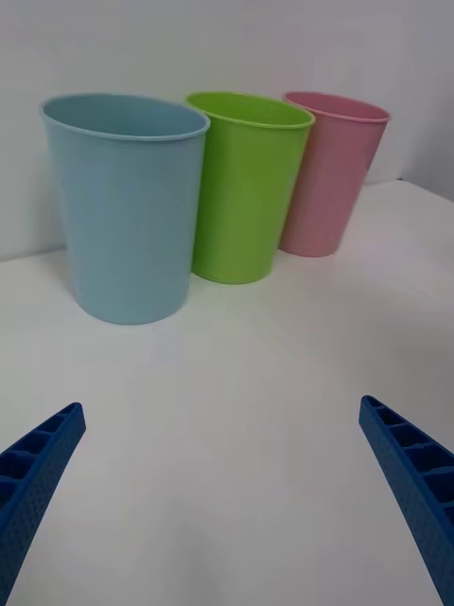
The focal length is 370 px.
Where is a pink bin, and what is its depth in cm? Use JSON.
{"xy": [331, 176], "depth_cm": 53.8}
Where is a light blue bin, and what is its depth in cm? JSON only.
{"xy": [123, 204], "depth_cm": 33.0}
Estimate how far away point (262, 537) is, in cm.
28.9
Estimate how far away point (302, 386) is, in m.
0.406
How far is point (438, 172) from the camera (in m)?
1.011
